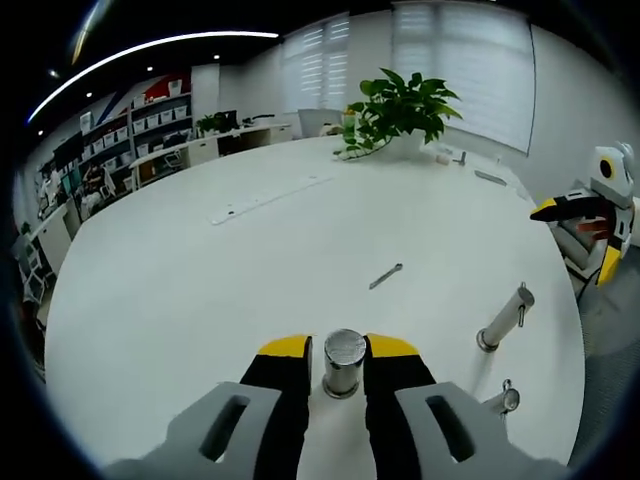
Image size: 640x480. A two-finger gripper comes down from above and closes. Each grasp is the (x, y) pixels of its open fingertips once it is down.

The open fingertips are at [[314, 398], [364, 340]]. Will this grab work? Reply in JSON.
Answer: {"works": true}

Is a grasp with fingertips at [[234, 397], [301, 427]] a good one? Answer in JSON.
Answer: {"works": false, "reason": "misses"}

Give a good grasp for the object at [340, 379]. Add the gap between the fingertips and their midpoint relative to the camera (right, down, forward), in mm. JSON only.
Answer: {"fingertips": [[306, 362], [375, 372]], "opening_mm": 41, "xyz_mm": [5, 73, 109]}

